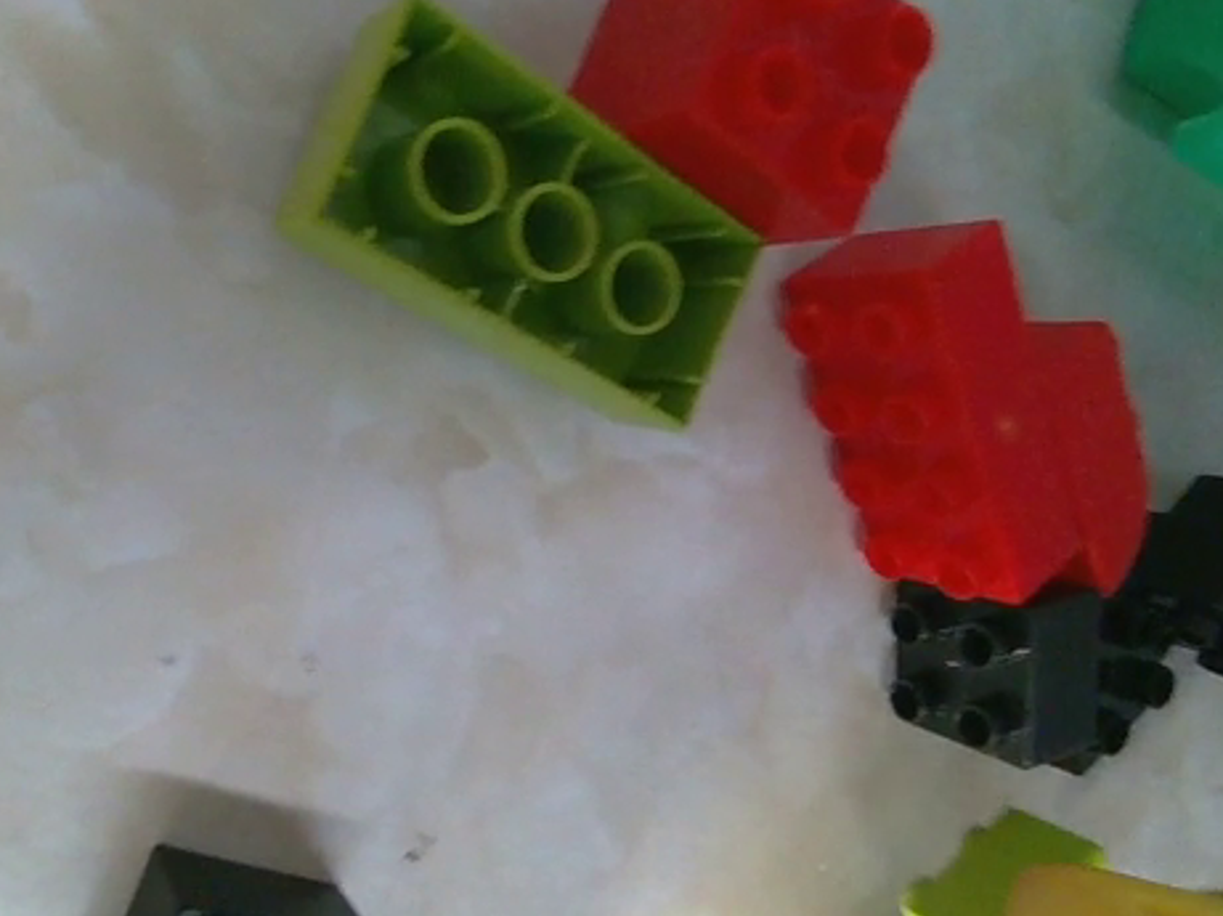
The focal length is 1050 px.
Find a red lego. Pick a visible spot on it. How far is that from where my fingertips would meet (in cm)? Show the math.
Where the fingertips would meet: at (479, 912), depth ≈ 9.4 cm
Red lego: at (1099, 436), depth ≈ 18.4 cm
Ahead = object depth - fingertip depth = 18.4 - 9.4 = 9.0 cm
Right of the fingertips ≈ 11.1 cm
Down from the fingertips ≈ -5.1 cm
Total distance = sqrt(ahead^2 + right^2 + down^2) = sqrt(9.0^2 + 11.1^2 + (-5.1)^2) = 15.2 cm
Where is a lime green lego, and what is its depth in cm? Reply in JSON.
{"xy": [951, 909], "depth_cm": 18.6}
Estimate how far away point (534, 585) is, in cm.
17.4
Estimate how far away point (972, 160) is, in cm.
20.2
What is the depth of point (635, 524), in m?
0.18
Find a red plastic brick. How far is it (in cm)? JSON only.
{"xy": [757, 57], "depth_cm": 12.8}
